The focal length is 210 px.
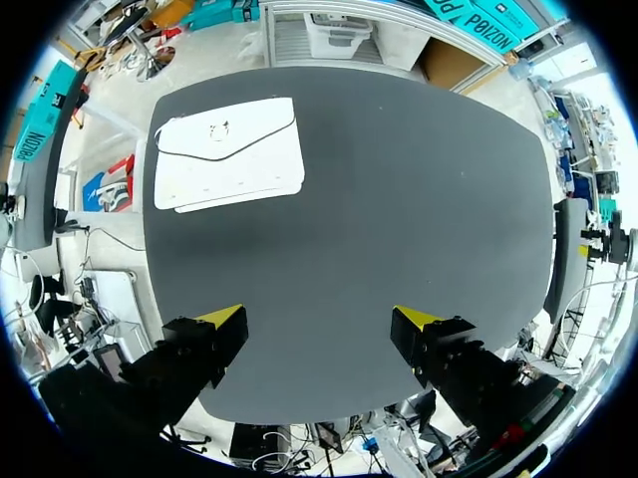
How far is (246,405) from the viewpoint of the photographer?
311 millimetres

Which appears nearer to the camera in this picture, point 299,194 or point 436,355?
point 436,355

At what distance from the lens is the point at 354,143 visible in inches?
12.05

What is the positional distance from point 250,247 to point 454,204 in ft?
1.189

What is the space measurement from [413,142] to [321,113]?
0.166 metres

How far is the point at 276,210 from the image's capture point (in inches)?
11.74

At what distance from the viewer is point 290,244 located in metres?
0.303

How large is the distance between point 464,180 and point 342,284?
0.312m

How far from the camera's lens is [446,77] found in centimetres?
79.9

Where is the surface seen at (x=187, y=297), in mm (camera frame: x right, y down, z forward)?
(-213, 98, 288)

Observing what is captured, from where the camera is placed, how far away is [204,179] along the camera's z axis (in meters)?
0.223

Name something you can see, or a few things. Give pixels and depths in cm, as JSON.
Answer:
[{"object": "bag", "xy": [230, 151], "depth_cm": 22.5}]

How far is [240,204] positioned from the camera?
291mm

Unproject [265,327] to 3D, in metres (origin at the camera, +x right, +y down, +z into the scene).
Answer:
(-0.084, 0.142, 0.306)

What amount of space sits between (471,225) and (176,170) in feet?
1.658

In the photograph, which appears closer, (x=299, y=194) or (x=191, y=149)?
(x=191, y=149)

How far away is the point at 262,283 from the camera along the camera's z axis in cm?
30.2

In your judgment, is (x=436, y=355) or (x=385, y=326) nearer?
(x=436, y=355)
